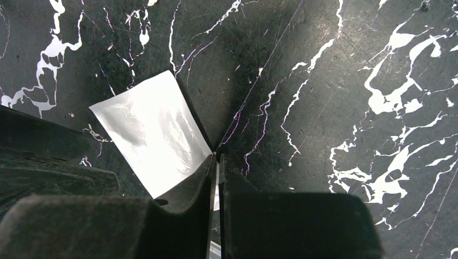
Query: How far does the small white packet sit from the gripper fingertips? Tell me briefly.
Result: Something like 53 millimeters.
